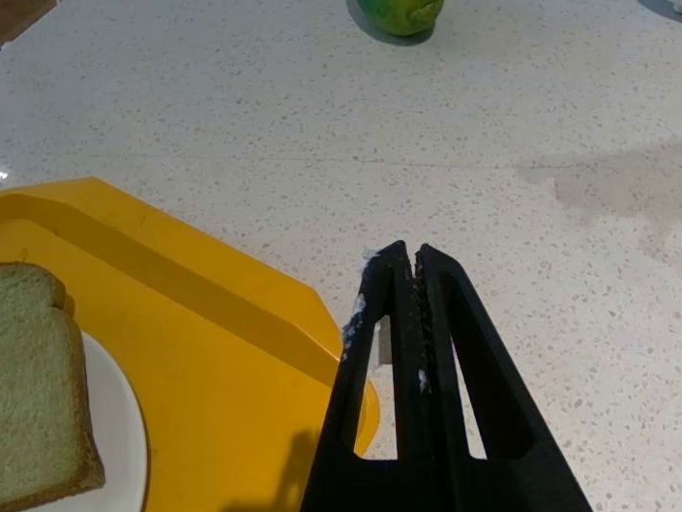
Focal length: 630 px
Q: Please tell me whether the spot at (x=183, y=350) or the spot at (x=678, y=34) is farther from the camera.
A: the spot at (x=678, y=34)
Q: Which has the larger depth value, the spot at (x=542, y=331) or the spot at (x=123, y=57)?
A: the spot at (x=123, y=57)
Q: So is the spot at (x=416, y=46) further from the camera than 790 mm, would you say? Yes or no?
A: no
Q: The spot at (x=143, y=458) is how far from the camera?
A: 322 mm
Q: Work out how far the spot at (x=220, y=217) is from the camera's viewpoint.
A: 422 mm
